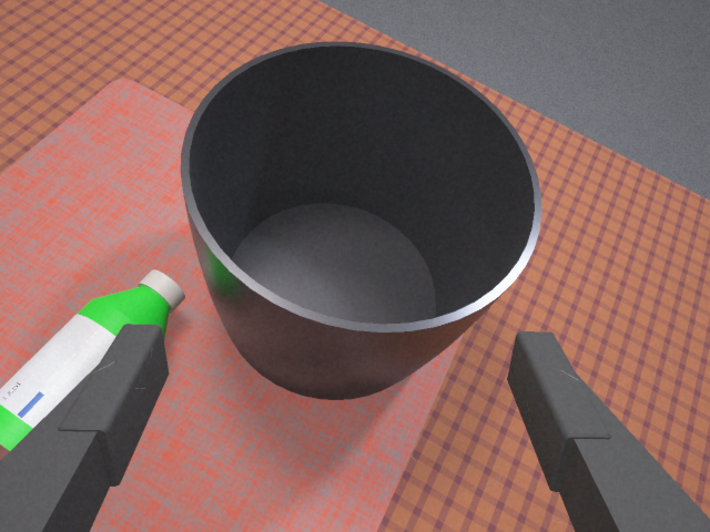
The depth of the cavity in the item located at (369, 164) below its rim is 15 cm.
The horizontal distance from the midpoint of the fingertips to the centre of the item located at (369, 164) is 15 cm.
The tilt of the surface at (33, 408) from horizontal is 9°.
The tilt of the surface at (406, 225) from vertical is 9°.
